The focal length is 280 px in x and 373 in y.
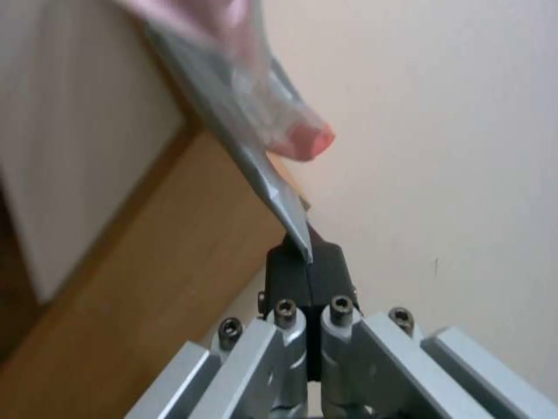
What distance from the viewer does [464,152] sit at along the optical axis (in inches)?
16.73

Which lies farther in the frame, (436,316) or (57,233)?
(436,316)

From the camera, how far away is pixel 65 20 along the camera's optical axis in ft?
0.764

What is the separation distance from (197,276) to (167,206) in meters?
0.117

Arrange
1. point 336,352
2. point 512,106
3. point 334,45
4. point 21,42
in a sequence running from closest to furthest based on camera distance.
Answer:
point 336,352, point 21,42, point 512,106, point 334,45

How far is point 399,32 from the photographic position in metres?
0.469

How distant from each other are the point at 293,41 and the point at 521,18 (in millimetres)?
350

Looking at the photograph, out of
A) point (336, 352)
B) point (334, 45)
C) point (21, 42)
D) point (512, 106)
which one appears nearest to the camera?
point (336, 352)

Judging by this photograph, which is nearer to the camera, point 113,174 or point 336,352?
point 336,352

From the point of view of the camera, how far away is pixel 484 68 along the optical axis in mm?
425

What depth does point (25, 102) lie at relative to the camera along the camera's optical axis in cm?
24.2

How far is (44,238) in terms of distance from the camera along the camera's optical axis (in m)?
0.221

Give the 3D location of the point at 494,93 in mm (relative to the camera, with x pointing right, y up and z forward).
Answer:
(321, 131, 418)

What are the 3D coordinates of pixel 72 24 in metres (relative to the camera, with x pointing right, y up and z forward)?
(-0.170, 0.115, 0.230)

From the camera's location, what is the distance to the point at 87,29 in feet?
0.732

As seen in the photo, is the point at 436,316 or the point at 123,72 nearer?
the point at 123,72

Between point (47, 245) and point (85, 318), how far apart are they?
0.168ft

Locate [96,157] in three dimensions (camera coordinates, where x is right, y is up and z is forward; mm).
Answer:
(-136, 30, 209)

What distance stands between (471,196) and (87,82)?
482 mm

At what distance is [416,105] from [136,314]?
44.9cm

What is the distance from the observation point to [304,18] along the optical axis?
20.64 inches

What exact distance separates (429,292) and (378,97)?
24.6 cm

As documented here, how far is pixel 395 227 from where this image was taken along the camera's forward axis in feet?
1.463
